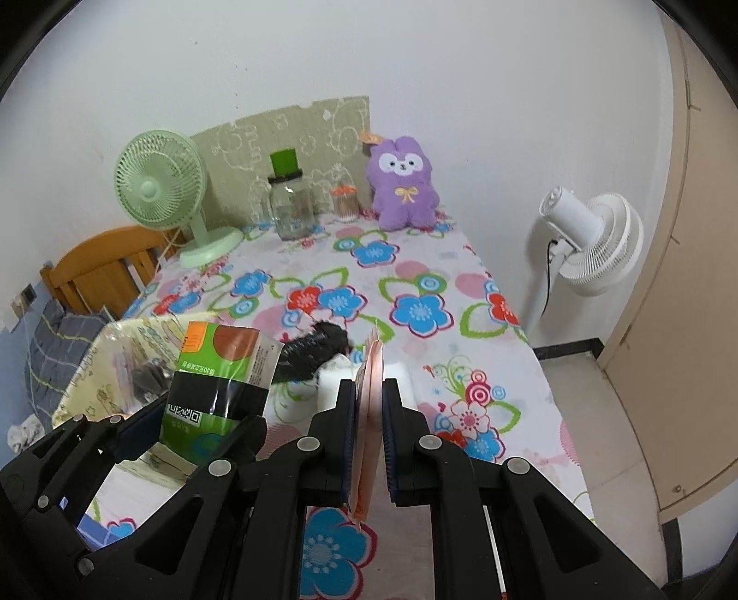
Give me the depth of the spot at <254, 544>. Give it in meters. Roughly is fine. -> That's 0.04 m.
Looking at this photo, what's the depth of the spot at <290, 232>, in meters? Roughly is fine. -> The depth is 0.56 m.
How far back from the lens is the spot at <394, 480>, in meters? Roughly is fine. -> That's 0.07 m.
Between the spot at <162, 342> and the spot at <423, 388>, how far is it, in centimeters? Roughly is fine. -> ~29 cm
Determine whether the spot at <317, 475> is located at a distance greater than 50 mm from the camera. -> Yes.
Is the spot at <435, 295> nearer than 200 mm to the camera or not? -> No.
